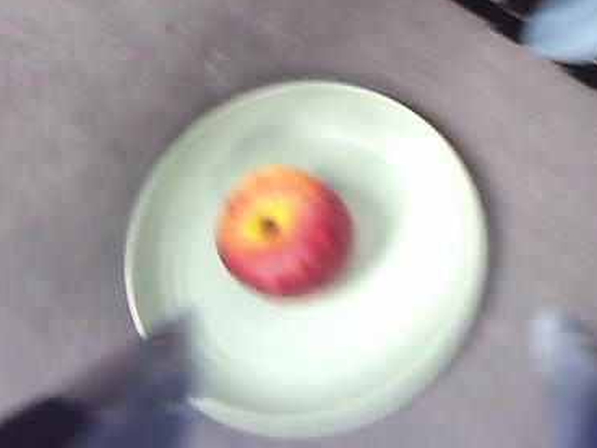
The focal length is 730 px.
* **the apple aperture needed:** 70 mm
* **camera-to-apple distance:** 364 mm
